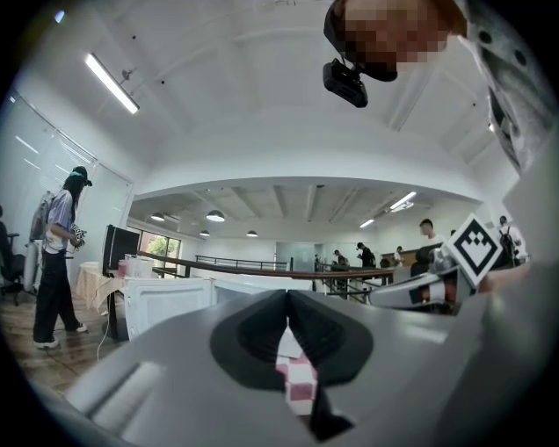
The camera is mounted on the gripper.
Do you think the spot at (203, 306) or the spot at (292, 119) is closer to the camera? Reply in plain English.

The spot at (203, 306) is closest.

Estimate, in the real 3D scene, the distance from the spot at (203, 306) to the spot at (361, 134). Reply in plain English.

~270 centimetres

Next: the spot at (361, 134) or the spot at (185, 118), which is closer to the camera? Reply in plain English.

The spot at (361, 134) is nearer the lens.

